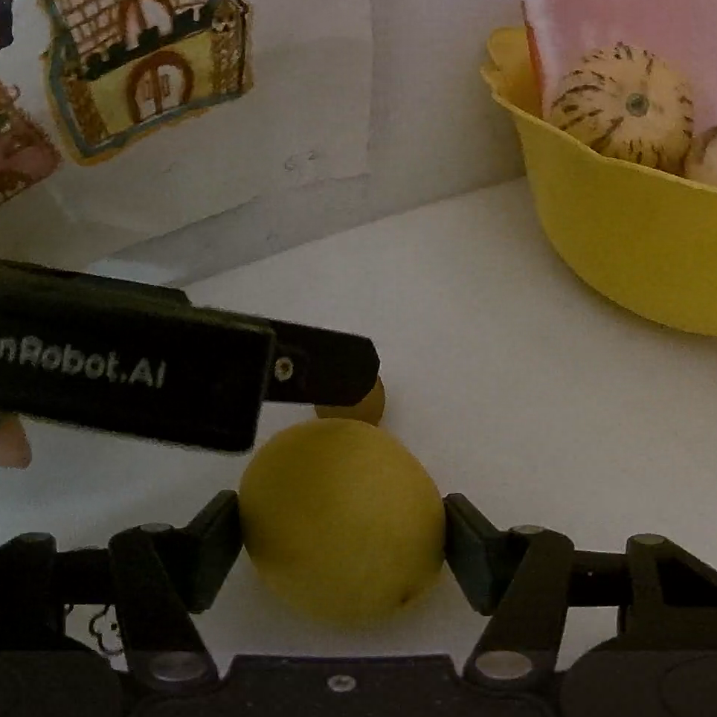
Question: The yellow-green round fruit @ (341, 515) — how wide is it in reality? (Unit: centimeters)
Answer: 4.6 centimeters.

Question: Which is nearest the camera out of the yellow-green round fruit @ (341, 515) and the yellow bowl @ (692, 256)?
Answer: The yellow-green round fruit.

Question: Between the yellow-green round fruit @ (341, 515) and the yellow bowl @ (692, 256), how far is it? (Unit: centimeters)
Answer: 15.0 centimeters.

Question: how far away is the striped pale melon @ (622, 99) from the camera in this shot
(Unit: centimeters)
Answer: 15.0 centimeters.

